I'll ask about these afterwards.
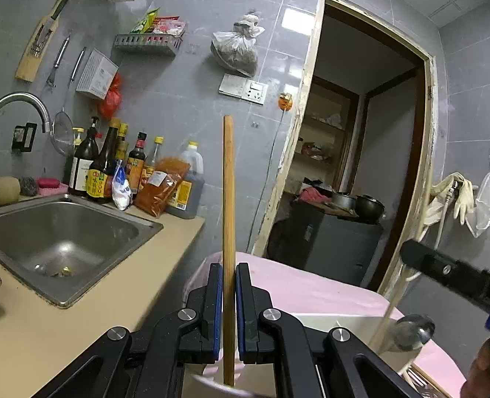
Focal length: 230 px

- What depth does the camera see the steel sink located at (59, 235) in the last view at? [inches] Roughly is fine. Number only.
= 19
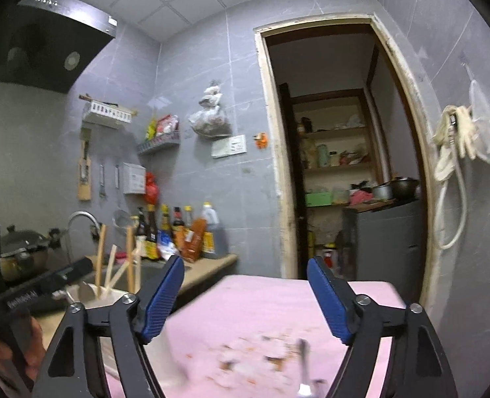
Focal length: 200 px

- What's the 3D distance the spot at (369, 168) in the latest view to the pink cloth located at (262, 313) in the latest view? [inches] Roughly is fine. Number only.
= 78
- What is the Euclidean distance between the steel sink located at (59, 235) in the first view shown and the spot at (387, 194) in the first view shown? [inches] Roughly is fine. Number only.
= 68
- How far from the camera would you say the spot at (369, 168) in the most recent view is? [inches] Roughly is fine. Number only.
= 71
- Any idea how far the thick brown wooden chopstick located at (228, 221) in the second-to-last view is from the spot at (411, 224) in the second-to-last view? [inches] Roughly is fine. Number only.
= 44
